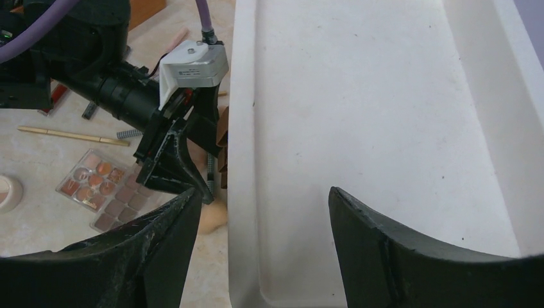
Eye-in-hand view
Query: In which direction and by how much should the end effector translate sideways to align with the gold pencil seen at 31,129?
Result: 13.4 in left.
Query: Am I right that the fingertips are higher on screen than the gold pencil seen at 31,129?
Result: No.
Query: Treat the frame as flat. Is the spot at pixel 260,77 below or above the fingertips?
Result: Above.
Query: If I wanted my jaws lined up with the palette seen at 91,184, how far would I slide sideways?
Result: 9.6 in left.
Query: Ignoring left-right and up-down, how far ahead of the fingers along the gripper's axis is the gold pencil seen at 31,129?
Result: Around 7.9 in.
